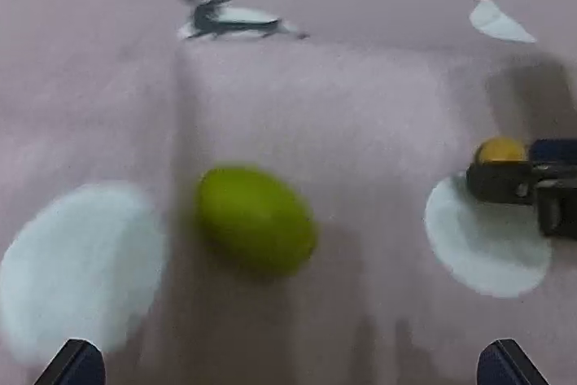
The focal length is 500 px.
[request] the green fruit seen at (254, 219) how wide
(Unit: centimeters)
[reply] It's about 3.4 centimeters across.
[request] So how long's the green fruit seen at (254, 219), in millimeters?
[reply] around 49 millimeters
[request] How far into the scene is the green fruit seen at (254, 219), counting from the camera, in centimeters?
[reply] Close to 17.9 centimeters.
